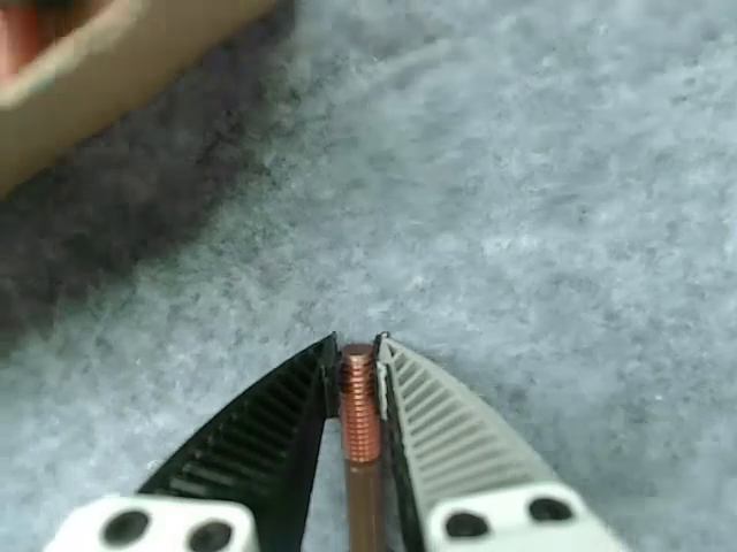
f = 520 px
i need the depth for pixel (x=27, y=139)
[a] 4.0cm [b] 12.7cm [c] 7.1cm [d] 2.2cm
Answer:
[c] 7.1cm
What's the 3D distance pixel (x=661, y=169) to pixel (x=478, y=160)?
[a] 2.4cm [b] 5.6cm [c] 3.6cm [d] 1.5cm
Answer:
[c] 3.6cm
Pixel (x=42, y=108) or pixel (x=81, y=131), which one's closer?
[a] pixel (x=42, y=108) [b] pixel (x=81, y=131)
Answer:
[a] pixel (x=42, y=108)
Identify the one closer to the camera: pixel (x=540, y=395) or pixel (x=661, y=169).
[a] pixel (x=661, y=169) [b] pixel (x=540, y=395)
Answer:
[a] pixel (x=661, y=169)
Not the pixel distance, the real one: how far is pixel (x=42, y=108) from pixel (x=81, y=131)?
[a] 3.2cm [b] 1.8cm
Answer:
[a] 3.2cm
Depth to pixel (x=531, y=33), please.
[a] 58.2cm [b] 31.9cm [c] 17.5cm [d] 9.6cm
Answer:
[d] 9.6cm
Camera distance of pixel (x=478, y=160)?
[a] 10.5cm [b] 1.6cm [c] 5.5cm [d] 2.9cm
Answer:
[a] 10.5cm
